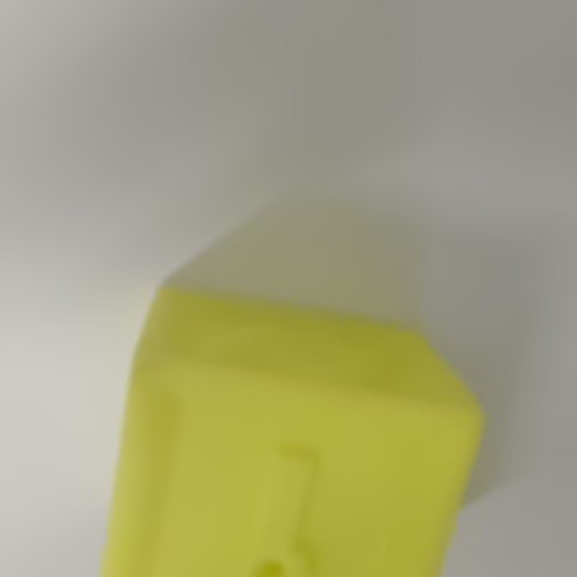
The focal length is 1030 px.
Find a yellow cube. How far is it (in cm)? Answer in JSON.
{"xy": [303, 440], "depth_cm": 15.8}
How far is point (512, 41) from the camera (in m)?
0.192
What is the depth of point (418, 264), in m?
0.204
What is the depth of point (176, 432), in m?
0.157
